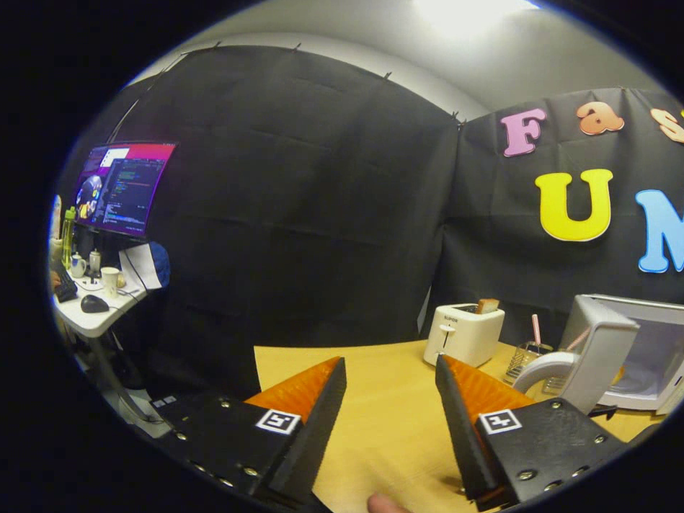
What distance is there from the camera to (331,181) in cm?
82.8

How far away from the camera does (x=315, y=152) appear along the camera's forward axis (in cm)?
79.9

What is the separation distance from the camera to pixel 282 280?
78.0 cm

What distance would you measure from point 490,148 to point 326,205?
2.705 feet

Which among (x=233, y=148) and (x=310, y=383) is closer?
(x=310, y=383)

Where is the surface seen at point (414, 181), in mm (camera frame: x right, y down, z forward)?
(300, -383, 951)

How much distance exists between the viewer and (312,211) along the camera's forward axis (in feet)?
2.65

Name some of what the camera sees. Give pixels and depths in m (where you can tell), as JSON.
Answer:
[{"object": "desk", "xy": [96, 318]}, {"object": "wire holder", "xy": [529, 354]}, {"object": "white toaster", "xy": [464, 333], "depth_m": 0.401}, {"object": "white microwave", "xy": [677, 351]}, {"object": "wooden table", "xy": [374, 423], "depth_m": 0.277}]

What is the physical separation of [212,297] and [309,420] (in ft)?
2.50

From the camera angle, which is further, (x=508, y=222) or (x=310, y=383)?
(x=508, y=222)

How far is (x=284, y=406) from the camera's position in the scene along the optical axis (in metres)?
0.09

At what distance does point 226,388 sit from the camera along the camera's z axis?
697 millimetres

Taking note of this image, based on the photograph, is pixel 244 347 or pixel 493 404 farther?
pixel 244 347

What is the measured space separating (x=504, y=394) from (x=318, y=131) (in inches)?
38.50

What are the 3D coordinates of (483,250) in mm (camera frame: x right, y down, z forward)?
(535, -32, 787)

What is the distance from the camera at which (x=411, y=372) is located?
1.549 ft

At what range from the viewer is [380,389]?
394 mm

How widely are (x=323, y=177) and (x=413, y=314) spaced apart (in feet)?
2.43
